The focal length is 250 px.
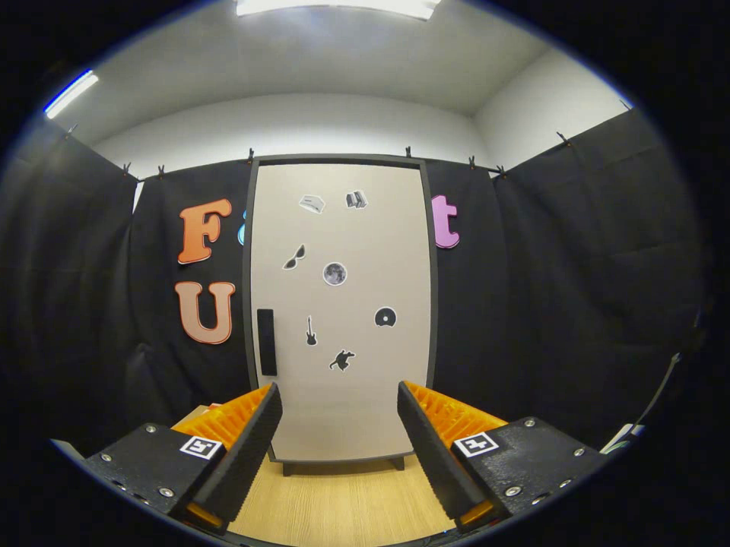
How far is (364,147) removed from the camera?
1195mm

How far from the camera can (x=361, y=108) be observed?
1257mm

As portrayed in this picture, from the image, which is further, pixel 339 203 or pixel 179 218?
pixel 179 218

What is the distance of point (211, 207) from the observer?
0.889 meters

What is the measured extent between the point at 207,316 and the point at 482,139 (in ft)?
6.859

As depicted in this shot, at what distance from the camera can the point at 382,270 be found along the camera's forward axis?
0.448 m

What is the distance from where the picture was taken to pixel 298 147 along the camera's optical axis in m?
1.115

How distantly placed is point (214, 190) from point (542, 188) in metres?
1.414

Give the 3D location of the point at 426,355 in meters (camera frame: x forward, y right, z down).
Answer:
(0.445, 0.122, 0.179)

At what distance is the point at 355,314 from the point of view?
1.420 ft

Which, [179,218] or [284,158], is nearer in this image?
[284,158]

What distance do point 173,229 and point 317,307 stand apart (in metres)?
0.913

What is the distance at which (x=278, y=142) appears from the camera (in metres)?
1.098

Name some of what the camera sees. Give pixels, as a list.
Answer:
- wooden floor (335, 509)

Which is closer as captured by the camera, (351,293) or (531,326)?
(351,293)

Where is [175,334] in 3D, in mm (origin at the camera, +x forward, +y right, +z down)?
(790, -785, 288)

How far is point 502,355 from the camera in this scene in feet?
3.118

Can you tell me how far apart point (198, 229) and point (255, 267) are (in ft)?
2.315
